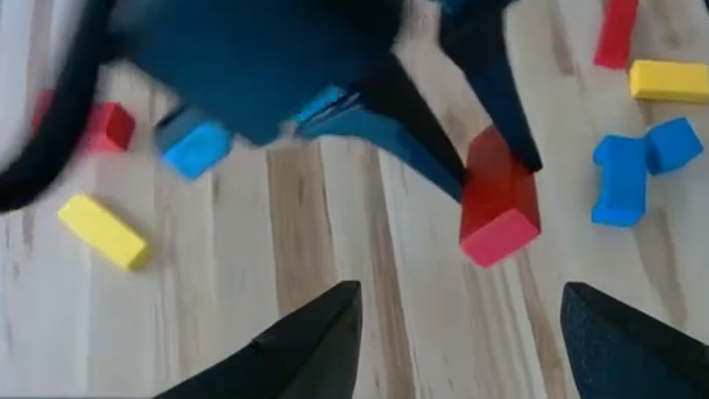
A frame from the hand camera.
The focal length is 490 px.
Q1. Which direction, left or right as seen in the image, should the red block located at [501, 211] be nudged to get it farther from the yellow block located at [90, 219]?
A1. Right.

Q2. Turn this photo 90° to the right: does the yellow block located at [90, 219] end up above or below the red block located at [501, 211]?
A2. Above.

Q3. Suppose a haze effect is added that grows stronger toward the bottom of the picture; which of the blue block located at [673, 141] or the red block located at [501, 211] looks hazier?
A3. The red block.

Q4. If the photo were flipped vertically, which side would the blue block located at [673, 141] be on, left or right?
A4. Right.

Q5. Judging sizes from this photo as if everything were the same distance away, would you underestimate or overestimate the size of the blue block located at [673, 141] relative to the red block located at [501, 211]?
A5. Underestimate.

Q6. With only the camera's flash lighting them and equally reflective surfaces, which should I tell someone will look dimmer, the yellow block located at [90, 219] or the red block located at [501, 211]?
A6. The yellow block.

